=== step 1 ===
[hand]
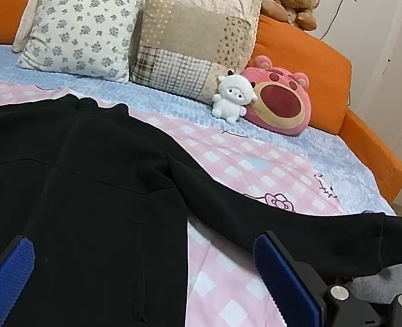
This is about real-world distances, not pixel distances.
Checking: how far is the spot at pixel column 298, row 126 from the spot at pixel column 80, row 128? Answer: 32.8 inches
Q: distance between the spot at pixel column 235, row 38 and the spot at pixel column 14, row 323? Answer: 39.8 inches
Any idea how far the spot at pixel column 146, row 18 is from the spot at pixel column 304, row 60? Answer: 27.6 inches
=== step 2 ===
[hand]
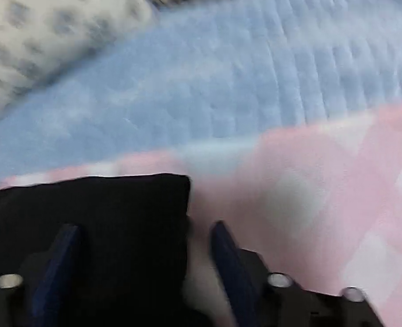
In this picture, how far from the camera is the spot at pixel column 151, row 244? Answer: 5.1 inches
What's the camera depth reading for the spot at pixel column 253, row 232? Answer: 6.7 inches
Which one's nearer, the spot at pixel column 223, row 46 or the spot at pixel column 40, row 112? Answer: the spot at pixel column 223, row 46
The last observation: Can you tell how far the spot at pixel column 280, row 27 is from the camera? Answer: 9.2 inches
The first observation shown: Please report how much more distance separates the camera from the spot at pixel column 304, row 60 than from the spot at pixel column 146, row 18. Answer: 9.9 inches
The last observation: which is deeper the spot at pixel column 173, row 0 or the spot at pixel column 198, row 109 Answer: the spot at pixel column 173, row 0
